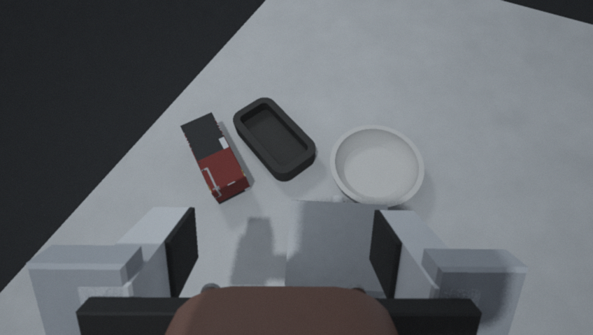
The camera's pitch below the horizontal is 63 deg.
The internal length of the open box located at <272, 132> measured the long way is 0.07 m.
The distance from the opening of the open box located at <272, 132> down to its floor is 0.01 m.
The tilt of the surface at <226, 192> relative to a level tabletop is 90 deg.
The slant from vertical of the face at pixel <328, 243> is 90 deg.
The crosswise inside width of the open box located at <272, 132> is 0.03 m.
